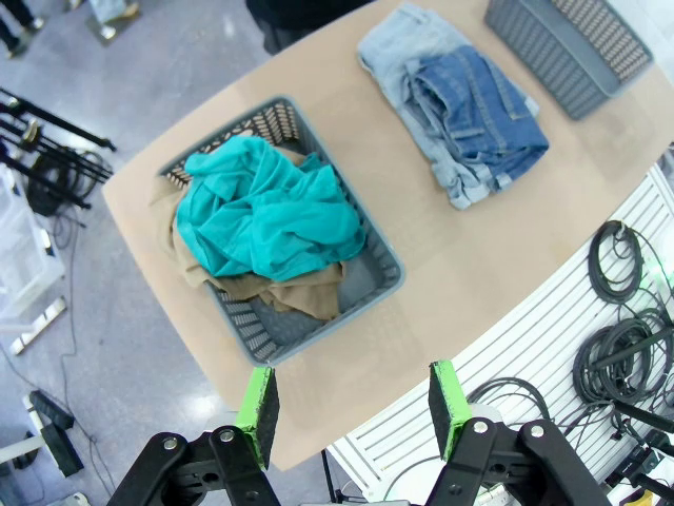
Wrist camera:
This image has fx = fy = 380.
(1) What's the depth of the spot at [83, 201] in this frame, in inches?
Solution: 57.8 in
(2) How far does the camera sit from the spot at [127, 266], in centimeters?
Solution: 151.8 cm
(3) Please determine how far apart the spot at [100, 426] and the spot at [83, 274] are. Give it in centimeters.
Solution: 72.5 cm
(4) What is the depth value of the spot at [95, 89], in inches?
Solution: 63.1 in
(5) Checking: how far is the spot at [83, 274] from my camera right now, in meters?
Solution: 1.524 m
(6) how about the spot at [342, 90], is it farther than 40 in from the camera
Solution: No
